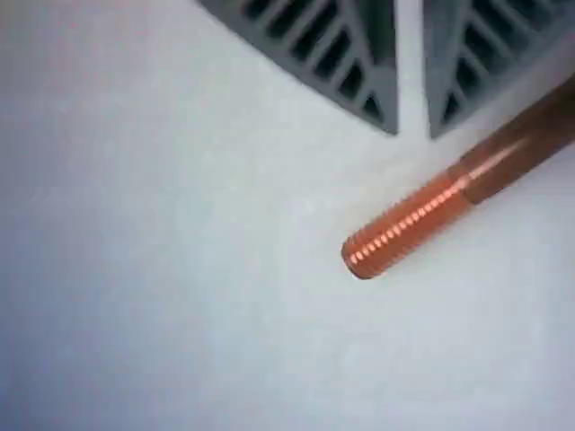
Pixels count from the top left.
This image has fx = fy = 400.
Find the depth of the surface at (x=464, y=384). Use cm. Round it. Roughly 16 cm.
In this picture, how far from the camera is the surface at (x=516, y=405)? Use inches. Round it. 6 in, roughly.
